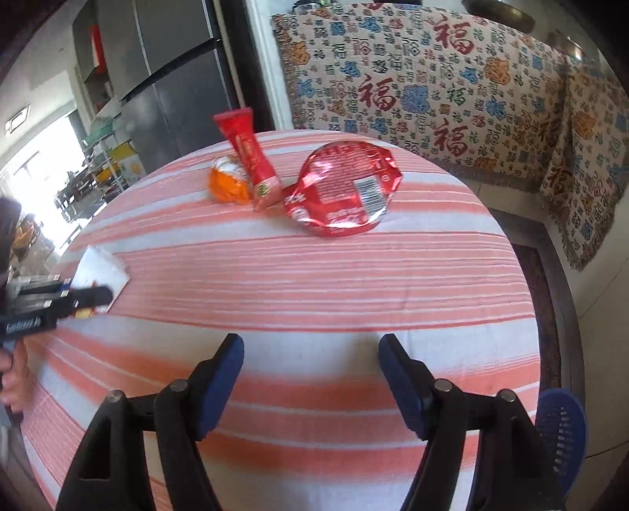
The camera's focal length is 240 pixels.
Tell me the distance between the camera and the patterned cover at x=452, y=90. Roughly 19.2 in.
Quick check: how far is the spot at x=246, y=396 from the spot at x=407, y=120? About 33.0 in, straight-line.
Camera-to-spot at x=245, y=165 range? Looks like 9.0 in.
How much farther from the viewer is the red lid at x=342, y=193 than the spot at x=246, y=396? Depth difference is 2.1 in.
